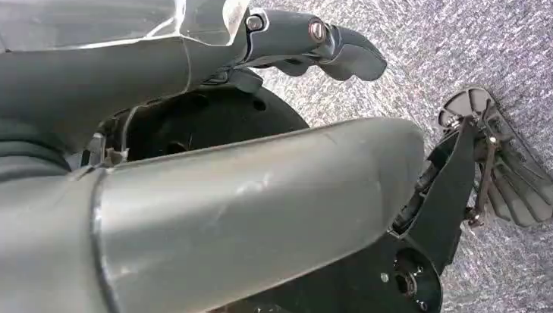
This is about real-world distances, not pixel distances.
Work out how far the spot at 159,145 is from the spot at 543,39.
around 51.8 cm

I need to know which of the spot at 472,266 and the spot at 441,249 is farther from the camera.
the spot at 472,266

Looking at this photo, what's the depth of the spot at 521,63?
around 44.6 cm

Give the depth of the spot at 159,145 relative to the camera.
around 14.3 cm

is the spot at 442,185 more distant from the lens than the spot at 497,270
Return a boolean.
false

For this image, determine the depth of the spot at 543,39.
around 42.4 cm

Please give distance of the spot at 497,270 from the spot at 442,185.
around 28.1 cm

